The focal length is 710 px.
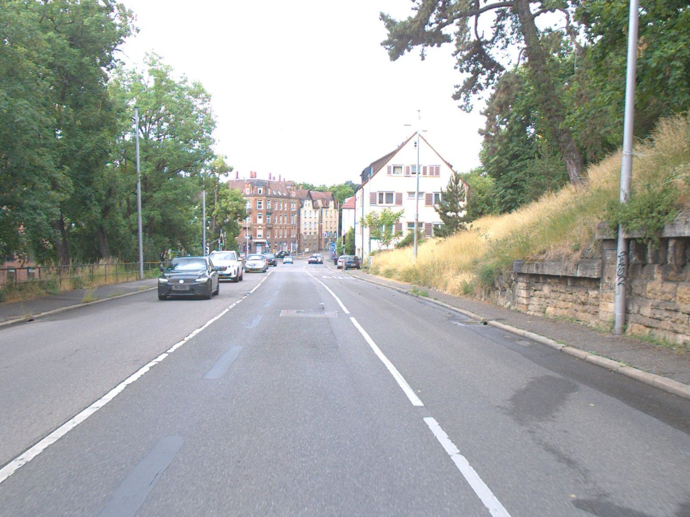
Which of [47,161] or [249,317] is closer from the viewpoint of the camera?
[249,317]

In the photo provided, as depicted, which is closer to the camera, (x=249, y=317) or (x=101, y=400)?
(x=101, y=400)

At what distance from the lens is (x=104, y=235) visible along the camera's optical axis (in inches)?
1419

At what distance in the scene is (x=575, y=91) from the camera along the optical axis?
23226mm

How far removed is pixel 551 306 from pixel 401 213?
56530mm

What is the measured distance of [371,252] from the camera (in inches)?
2592

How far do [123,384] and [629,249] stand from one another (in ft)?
30.4

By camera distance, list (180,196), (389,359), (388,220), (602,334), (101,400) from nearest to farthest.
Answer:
(101,400), (389,359), (602,334), (180,196), (388,220)

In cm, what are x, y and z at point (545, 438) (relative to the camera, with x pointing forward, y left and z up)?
(622, -172, -148)

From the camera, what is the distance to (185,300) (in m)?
23.5

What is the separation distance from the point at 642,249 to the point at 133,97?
1622 inches

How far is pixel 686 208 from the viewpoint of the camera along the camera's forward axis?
11.3 metres

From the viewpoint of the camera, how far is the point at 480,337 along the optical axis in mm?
13958

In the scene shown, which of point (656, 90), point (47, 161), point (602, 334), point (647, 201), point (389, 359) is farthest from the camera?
point (47, 161)

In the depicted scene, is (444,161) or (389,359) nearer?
(389,359)

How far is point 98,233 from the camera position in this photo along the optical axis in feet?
124

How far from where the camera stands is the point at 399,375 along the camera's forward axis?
30.1ft

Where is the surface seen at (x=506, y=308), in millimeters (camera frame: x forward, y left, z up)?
(19461, -4367, -1300)

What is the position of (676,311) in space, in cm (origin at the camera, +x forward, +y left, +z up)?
(1176, -537, -82)

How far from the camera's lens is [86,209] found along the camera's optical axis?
90.5 ft

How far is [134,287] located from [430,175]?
4692 centimetres

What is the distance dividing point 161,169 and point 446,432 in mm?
50959

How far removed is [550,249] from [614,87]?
384 centimetres
